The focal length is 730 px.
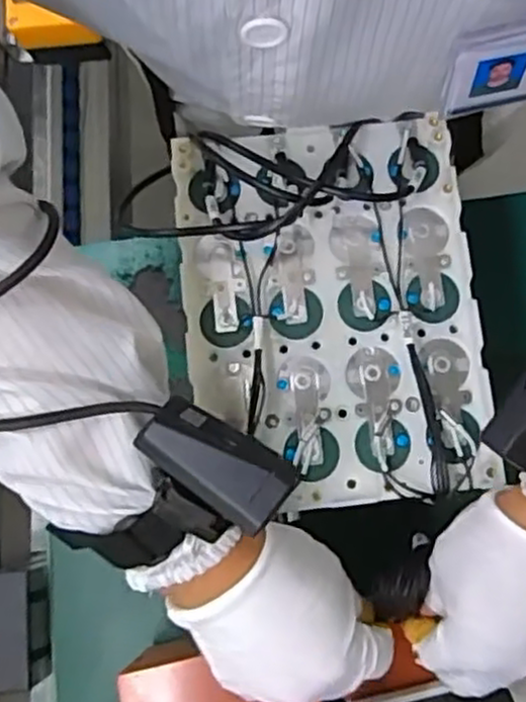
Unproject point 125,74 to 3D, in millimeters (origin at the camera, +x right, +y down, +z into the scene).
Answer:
(-206, -423, 1123)

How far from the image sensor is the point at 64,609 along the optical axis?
596 mm

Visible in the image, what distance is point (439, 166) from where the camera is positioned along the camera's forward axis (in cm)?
45.1

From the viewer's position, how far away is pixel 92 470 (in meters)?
0.34

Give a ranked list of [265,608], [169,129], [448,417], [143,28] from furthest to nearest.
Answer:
1. [169,129]
2. [448,417]
3. [265,608]
4. [143,28]

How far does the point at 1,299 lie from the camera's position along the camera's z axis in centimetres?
31.2

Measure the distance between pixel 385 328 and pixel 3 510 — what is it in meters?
0.36

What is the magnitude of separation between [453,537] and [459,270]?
6.30 inches

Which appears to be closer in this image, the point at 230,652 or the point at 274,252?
the point at 230,652

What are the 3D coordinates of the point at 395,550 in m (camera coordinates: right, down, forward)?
(0.085, 0.126, 0.468)

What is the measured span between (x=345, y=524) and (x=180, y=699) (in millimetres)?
150

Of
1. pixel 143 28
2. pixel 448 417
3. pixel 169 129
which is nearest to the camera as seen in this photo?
pixel 143 28

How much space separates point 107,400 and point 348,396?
158 millimetres

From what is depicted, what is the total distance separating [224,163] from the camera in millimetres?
466

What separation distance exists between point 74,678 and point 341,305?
1.184ft

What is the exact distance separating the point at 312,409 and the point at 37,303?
182mm

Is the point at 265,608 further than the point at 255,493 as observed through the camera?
Yes

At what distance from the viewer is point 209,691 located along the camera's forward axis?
48.5cm

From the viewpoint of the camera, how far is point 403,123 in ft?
1.50

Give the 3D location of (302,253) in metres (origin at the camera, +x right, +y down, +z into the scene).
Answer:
(0.026, -0.062, 0.457)

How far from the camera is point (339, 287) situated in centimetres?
45.0

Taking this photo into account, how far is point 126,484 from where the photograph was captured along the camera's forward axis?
0.34 metres
